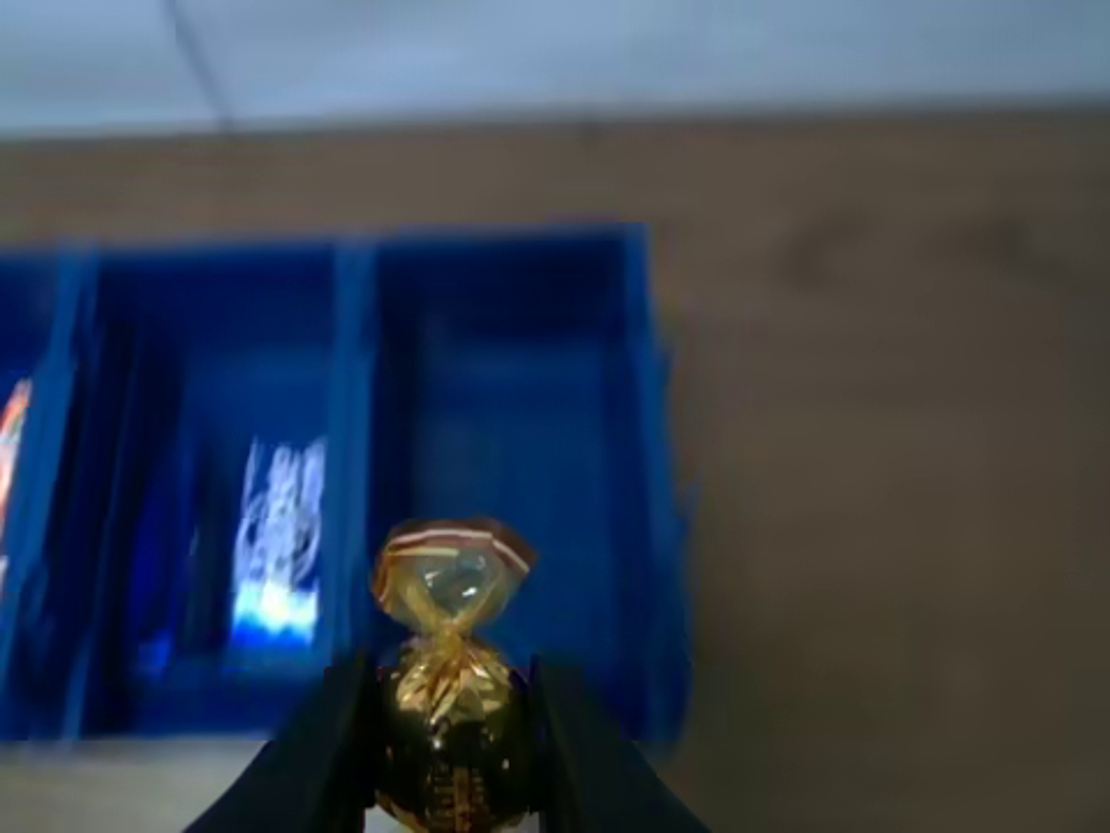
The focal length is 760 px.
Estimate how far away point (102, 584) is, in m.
0.255
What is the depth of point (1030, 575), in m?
0.294
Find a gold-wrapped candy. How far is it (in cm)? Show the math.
Pixel: (454, 565)
Opposite edges: (382, 676), (519, 676)
Size in the image = 519 - 382 = 137 px
Physical size ≈ 1.5 cm
Depth = focal length × physical size / size in the image = 760 × 1.5 / 137 = 8.3 cm
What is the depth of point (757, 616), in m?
0.293
